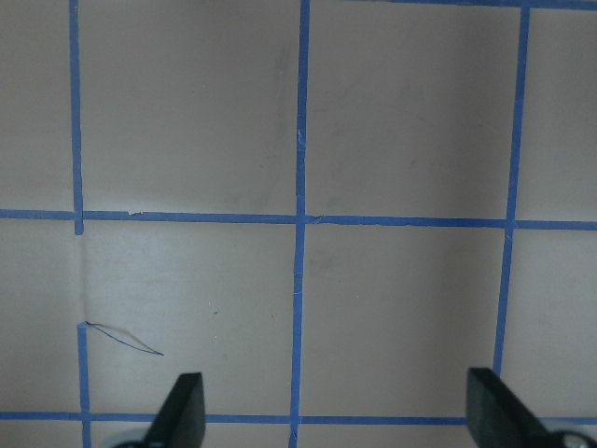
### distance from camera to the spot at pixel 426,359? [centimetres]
51.1 centimetres

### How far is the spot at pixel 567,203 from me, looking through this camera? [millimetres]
491 millimetres

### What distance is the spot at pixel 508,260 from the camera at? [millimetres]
498 millimetres

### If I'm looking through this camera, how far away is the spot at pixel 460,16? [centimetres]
46.2 centimetres

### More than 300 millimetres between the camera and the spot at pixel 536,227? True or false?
true

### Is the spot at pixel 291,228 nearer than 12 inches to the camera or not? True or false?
false

